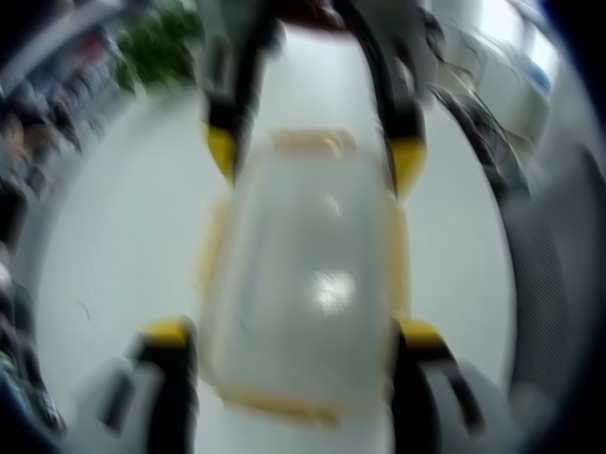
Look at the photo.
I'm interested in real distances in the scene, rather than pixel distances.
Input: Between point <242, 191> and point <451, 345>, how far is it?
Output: 230 mm
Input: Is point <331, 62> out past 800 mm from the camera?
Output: no
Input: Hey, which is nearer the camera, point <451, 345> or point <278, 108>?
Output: point <451, 345>
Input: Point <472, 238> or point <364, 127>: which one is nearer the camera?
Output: point <472, 238>
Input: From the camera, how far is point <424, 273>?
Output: 163 mm
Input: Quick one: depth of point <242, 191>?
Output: 163 mm
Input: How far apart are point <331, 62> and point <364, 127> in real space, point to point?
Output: 268 mm
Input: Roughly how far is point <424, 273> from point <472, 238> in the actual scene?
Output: 76 mm
